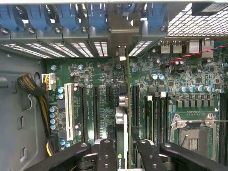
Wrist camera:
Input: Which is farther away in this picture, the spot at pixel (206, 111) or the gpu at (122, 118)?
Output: the spot at pixel (206, 111)
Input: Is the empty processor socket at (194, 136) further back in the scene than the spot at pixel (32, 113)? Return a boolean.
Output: true
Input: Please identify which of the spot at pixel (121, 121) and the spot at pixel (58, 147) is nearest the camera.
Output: the spot at pixel (121, 121)
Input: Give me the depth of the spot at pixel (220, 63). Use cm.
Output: 22.2 cm
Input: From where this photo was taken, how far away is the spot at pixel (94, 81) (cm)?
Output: 21.8 cm
